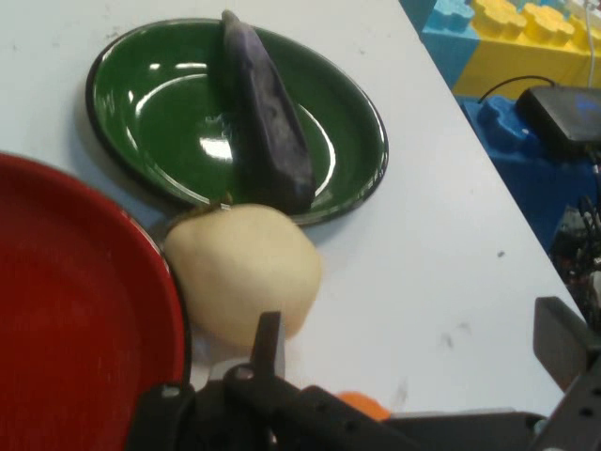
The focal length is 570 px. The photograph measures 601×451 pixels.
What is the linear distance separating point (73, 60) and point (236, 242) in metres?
0.247

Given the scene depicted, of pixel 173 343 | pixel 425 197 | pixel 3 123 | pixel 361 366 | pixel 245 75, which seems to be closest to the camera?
pixel 173 343

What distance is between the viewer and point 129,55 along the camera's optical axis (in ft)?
1.405

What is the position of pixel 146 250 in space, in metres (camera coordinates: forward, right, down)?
(0.303, -0.082, 0.014)

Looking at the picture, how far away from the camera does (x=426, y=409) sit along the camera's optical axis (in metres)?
0.341

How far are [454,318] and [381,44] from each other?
339mm

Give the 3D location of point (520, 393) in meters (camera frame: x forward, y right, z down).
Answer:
(0.368, 0.141, 0.108)

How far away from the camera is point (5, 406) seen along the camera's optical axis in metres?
0.266

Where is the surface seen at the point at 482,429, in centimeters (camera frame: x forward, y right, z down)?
(10.6, 3.4, 3.8)

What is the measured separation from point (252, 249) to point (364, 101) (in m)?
0.226

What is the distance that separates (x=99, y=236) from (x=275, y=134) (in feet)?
0.469

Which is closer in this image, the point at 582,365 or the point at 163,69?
the point at 582,365

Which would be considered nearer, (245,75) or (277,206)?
(277,206)

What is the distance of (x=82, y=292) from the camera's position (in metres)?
0.309

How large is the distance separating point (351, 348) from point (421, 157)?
0.217 meters

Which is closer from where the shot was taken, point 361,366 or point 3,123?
point 361,366

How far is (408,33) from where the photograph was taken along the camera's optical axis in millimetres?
645

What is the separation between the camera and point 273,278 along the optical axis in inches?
11.45

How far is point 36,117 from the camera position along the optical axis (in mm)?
394

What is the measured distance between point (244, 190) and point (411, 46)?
1.054ft

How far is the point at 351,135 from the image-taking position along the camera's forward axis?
0.466m

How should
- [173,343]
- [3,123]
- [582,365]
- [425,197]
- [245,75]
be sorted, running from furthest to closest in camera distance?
1. [425,197]
2. [245,75]
3. [3,123]
4. [173,343]
5. [582,365]

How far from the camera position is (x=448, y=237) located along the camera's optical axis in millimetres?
444
